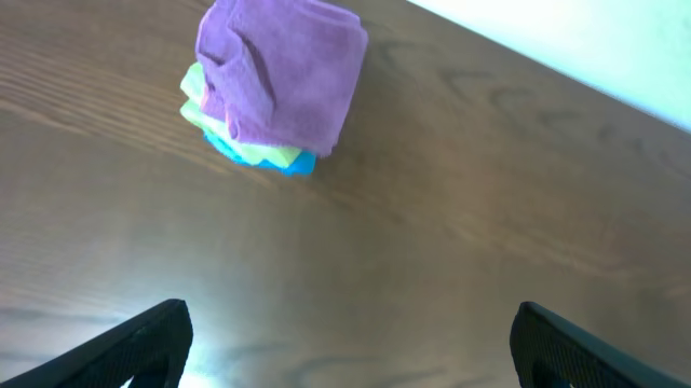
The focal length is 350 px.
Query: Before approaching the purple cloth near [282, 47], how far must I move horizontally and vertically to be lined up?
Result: 7 centimeters left, 5 centimeters up.
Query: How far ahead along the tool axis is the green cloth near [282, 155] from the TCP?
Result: Approx. 32 centimeters.
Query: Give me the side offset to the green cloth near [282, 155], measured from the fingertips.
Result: 8 centimeters left.
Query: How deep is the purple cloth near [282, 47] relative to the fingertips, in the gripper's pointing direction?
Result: Approx. 32 centimeters.
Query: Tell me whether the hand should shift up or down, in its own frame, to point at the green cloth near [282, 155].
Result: Down.
